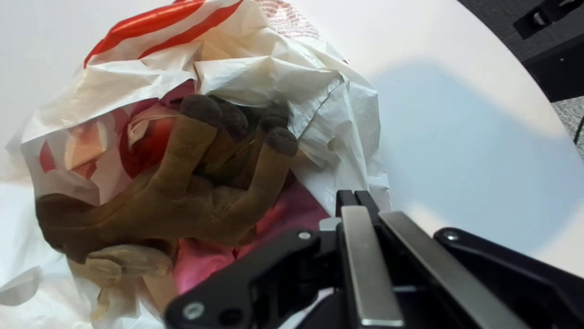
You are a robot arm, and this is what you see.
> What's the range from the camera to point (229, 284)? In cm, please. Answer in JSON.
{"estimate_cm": 9.1}
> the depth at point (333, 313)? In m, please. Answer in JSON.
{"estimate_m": 0.085}
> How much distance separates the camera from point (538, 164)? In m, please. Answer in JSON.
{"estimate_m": 0.346}
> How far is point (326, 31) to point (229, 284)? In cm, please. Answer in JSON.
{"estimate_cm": 32.6}
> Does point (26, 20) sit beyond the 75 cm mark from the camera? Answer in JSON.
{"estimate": false}
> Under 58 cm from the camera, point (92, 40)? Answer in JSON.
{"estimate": true}
